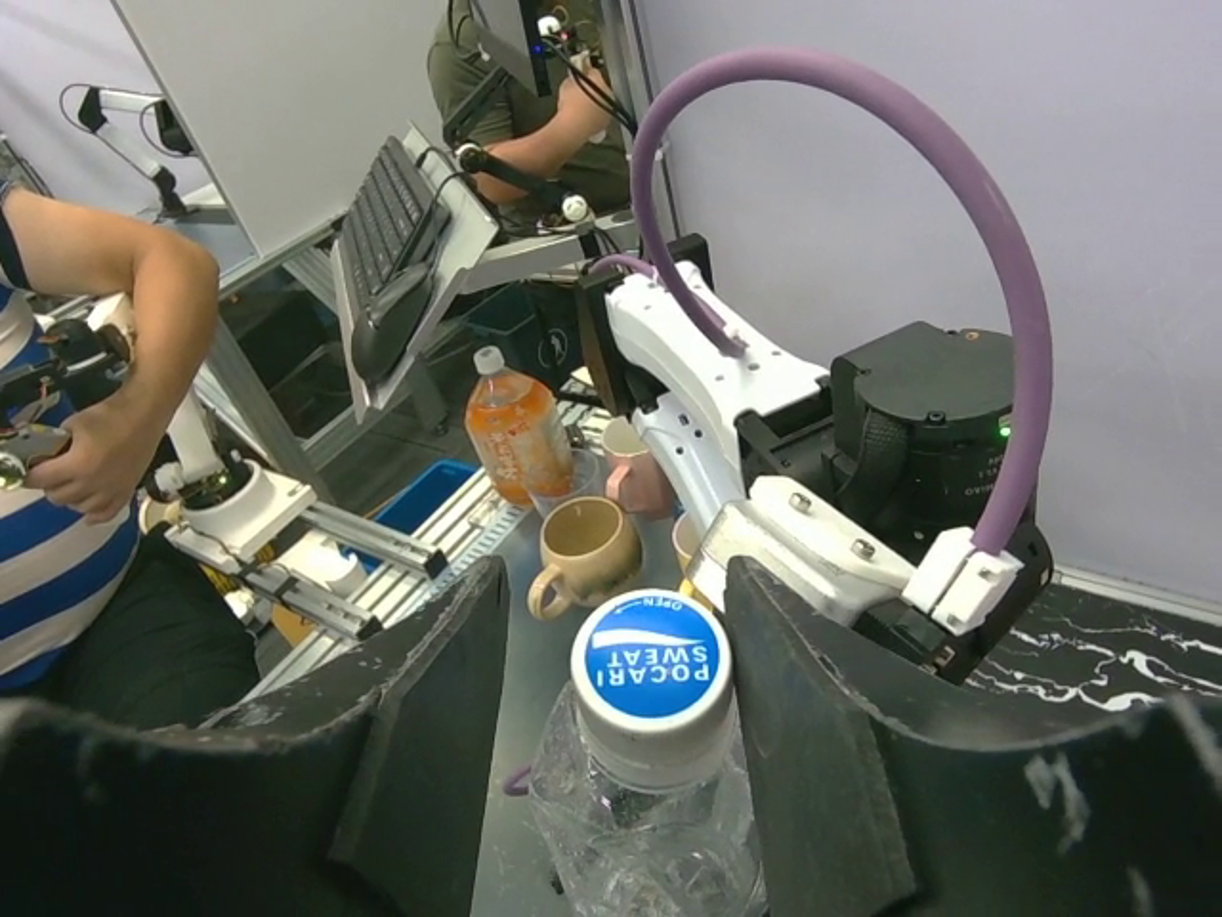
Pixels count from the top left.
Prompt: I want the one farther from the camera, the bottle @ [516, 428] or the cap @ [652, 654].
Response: The bottle

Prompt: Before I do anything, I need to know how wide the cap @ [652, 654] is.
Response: ~1.0 inches

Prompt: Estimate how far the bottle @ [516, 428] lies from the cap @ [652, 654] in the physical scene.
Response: ~28.5 inches

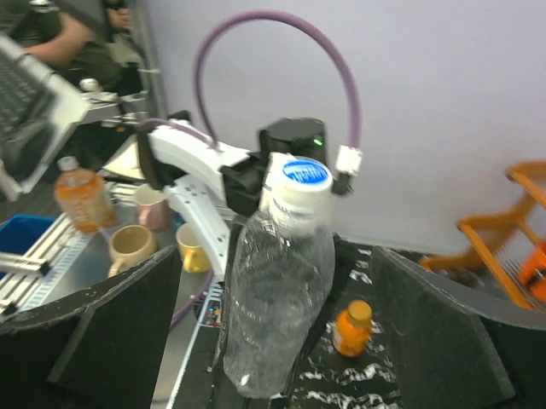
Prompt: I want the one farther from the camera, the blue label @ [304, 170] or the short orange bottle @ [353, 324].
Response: The short orange bottle

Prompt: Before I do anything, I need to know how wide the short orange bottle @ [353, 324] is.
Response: ~2.4 inches

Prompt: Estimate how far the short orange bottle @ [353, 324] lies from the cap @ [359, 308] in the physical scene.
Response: ~1.2 inches

